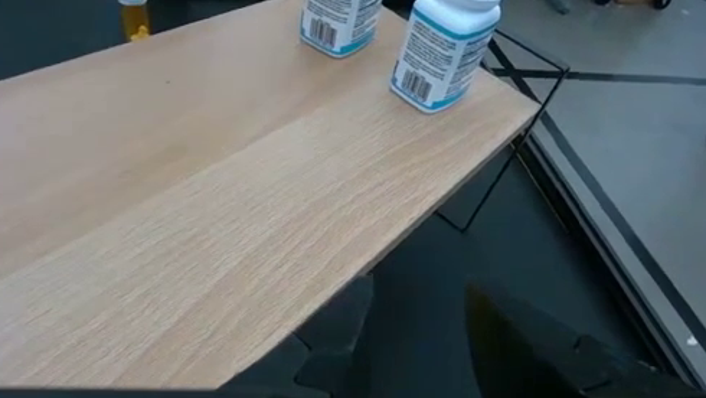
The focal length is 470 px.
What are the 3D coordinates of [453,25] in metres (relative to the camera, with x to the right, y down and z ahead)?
(0.054, -0.093, 0.251)

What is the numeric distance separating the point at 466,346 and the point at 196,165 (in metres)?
0.241

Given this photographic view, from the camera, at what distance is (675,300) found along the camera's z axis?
1.528m

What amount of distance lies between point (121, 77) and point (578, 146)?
6.746 feet

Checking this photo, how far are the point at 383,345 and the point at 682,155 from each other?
7.687 feet

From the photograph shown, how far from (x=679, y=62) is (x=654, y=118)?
0.786m

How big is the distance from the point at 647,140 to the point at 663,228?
566mm

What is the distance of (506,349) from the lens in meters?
0.079

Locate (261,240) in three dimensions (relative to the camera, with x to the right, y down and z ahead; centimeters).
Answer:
(-4.1, 1.9, 21.3)

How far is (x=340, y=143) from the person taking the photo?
0.266m

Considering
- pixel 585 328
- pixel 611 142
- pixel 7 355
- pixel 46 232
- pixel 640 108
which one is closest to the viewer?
pixel 7 355

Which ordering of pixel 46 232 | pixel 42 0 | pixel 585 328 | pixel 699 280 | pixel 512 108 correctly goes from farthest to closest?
pixel 699 280
pixel 42 0
pixel 585 328
pixel 512 108
pixel 46 232

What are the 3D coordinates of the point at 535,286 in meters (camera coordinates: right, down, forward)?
(0.161, 0.077, 0.403)

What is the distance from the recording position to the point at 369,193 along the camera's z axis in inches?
9.63

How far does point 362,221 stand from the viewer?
231 millimetres

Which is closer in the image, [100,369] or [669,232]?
[100,369]

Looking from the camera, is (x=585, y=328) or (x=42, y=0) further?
(x=42, y=0)

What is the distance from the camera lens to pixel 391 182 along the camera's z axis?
252 millimetres

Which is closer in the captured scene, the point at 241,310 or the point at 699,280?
the point at 241,310

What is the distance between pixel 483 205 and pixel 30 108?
365 mm

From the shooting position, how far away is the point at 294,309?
193 mm

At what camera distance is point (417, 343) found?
0.347 meters

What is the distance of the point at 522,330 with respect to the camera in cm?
7.4
